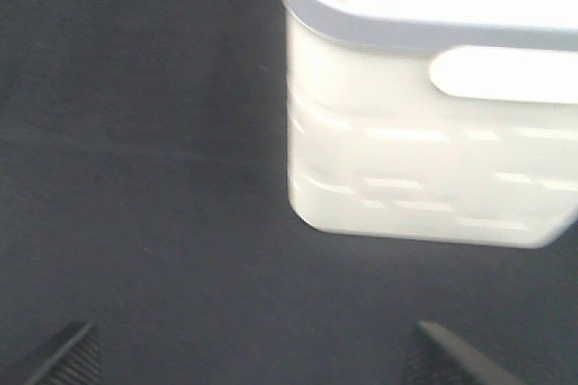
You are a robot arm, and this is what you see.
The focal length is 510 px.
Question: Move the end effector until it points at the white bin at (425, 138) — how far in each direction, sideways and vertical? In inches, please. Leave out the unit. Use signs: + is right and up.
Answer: 4.0, 0.7

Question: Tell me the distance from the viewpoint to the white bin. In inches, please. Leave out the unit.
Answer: 11.3

